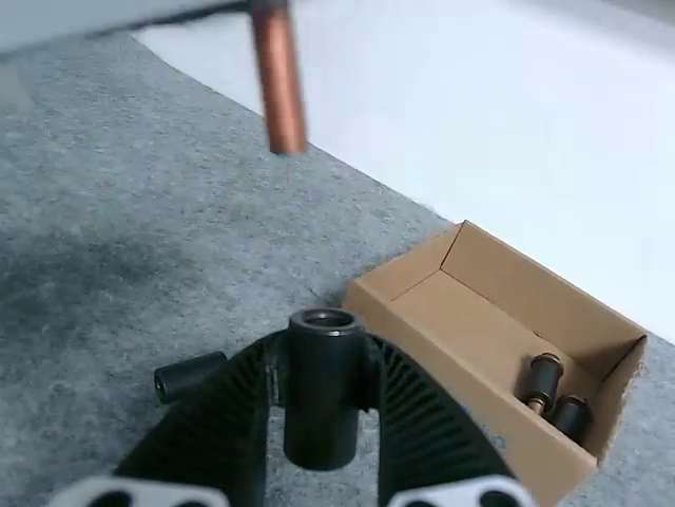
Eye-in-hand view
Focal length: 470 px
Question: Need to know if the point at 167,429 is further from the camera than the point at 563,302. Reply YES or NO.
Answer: NO

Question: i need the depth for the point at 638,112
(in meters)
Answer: 0.375

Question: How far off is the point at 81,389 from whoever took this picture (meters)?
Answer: 0.226

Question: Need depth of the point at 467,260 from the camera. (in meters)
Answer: 0.387

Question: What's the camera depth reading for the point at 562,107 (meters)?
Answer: 0.401

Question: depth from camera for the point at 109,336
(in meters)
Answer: 0.254

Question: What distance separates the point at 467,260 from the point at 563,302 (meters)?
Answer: 0.078

